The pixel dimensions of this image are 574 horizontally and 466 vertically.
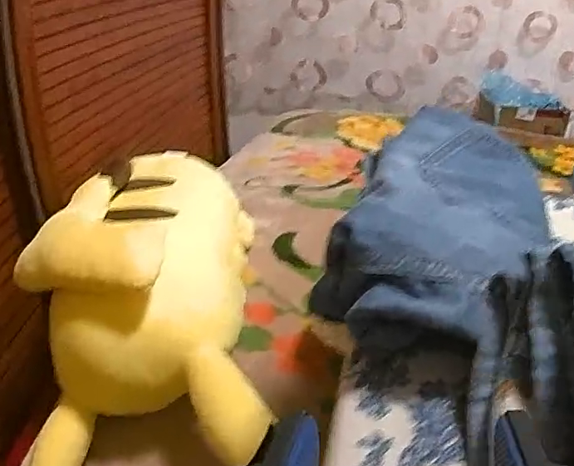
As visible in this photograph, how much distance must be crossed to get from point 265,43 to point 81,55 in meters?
1.549

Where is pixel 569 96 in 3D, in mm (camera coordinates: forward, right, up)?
(1938, 1190, 633)

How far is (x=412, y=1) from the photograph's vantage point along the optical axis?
6.341 ft

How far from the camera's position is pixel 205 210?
672 millimetres

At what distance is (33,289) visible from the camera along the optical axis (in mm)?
508

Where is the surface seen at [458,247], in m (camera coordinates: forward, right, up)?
(0.294, 0.102, -0.008)

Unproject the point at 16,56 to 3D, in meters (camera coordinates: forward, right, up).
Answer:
(0.584, -0.370, 0.237)

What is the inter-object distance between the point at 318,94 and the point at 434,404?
6.809 ft

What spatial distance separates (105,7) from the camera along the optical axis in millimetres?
770

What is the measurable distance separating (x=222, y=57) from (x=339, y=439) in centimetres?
120.1

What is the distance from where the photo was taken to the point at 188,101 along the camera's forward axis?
115.8cm

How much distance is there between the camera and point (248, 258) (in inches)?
31.29

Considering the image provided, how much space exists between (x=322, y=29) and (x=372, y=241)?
1.991 meters

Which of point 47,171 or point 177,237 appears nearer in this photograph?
point 177,237

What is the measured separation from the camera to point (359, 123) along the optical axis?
1.432m

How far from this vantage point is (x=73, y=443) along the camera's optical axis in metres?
0.481

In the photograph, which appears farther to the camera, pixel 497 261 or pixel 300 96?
pixel 300 96

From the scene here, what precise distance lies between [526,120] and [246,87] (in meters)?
1.225

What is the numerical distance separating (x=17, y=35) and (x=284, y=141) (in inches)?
33.33

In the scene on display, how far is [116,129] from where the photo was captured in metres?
0.871

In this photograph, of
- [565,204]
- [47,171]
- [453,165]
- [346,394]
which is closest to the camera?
[346,394]

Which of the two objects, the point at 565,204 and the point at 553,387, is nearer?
the point at 553,387

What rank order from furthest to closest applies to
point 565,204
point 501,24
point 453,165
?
1. point 501,24
2. point 565,204
3. point 453,165
